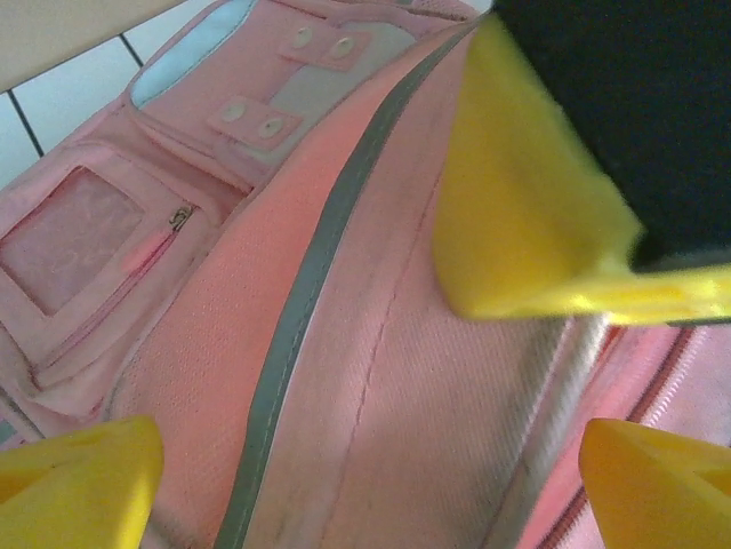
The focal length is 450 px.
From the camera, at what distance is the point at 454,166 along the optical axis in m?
0.067

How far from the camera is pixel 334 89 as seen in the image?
0.839ft

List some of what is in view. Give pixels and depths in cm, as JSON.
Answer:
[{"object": "blurred yellow-and-black block", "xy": [537, 206], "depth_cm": 5.0}]

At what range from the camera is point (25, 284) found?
23.1 cm

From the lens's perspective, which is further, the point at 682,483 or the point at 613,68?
the point at 682,483

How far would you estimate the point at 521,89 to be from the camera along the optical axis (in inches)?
1.93

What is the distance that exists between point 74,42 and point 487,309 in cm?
44.1

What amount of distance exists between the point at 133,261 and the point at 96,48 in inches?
10.45

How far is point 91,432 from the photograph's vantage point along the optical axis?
3.21 inches

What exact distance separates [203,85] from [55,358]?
174 millimetres

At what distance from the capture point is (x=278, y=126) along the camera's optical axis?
0.804ft

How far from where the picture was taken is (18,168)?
335mm

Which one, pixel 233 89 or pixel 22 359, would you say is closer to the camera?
pixel 22 359

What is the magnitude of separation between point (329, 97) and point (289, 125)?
1.15 inches

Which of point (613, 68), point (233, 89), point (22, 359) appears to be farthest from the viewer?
point (233, 89)

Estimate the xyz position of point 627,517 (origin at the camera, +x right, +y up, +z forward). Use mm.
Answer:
(48, -43, 81)

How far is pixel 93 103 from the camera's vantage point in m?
0.355

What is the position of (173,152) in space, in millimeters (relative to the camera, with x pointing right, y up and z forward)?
(-105, 69, 249)
